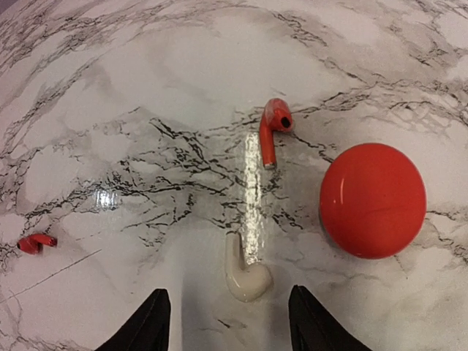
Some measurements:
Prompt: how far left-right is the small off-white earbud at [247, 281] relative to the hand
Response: Should be 0.7 centimeters right.

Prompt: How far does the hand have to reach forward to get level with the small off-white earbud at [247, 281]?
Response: Close to 1.1 centimeters.

